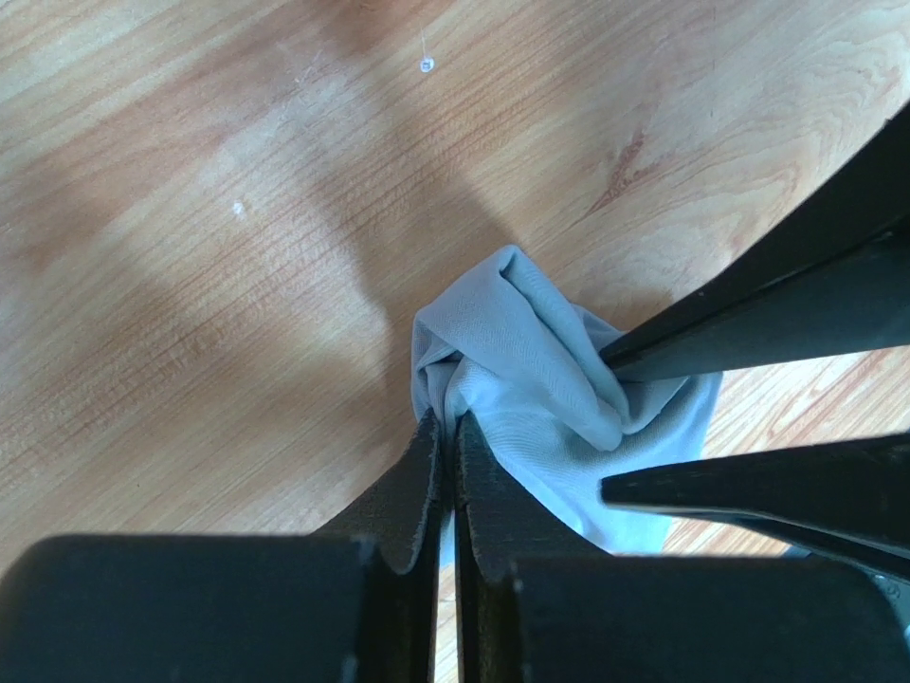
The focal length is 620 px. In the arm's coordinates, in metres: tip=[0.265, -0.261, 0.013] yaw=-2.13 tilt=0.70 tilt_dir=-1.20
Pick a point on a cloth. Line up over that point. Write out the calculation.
Cloth: pixel (536, 370)
Where the gripper would land: (436, 413)
Gap right in the image: about 0.015 m
Gap up in the image: about 0.017 m
Image right, in the arm's axes = (cos(yaw), sin(yaw)) = (cos(-2.13), sin(-2.13)) = (-0.531, -0.848)
Image up, in the arm's axes = (-sin(yaw), cos(yaw)) = (0.848, -0.531)
Move = gap right * image right + gap up * image up = 0.015 * (-0.531, -0.848) + 0.017 * (0.848, -0.531) = (0.006, -0.022) m
New position = tip + move = (0.265, -0.261) + (0.006, -0.022) = (0.271, -0.283) m
Distance to move = sqrt(0.006^2 + (-0.022)^2) = 0.023 m
Lined up before the move (within 0.02 m)? 0.023 >= 0.02, so no
